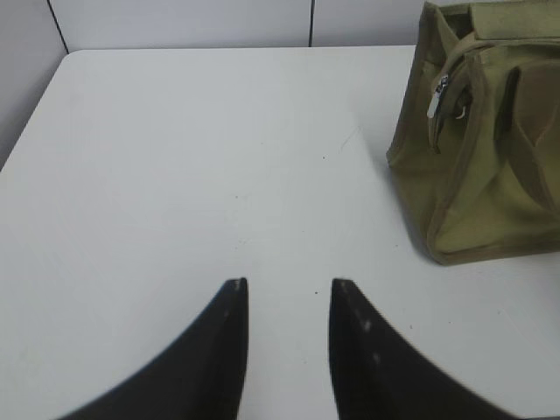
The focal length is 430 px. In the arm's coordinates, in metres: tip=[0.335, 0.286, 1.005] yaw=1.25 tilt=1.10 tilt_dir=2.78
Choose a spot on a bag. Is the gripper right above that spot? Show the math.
Bag: at (478, 166)
Spot straight below the gripper: below the image
Error right in the image: about 0.176 m
Error up in the image: about 0.218 m
Image right, in the arm's axes = (cos(yaw), sin(yaw)) = (cos(1.25), sin(1.25)) = (0.315, 0.949)
Image up, in the arm's axes = (-sin(yaw), cos(yaw)) = (-0.949, 0.315)
Move = error right * image right + error up * image up = 0.176 * (0.315, 0.949) + 0.218 * (-0.949, 0.315) = (-0.151, 0.236) m
New position = tip + move = (0.335, 0.286) + (-0.151, 0.236) = (0.184, 0.522) m
Distance to move = sqrt((-0.151)^2 + 0.236^2) = 0.280 m
Lined up (within 0.02 m)? 0.280 >= 0.02, so no
